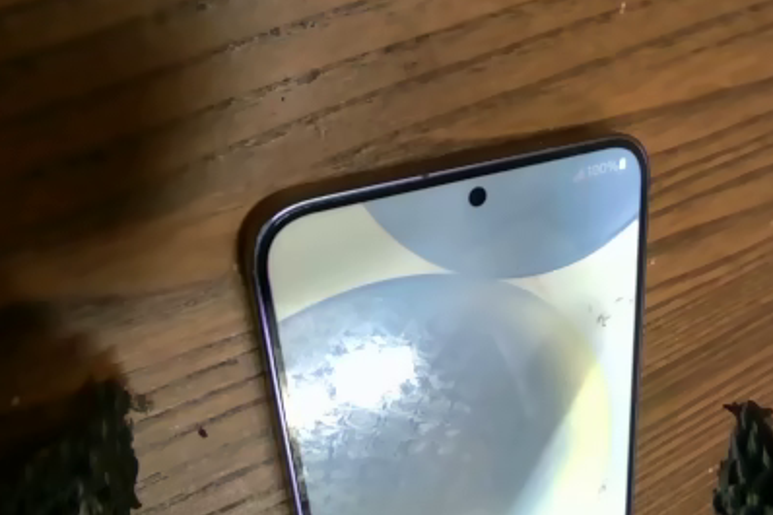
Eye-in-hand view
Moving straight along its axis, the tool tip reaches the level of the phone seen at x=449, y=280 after 0.022 meters.
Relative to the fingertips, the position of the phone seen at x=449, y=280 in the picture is higher.
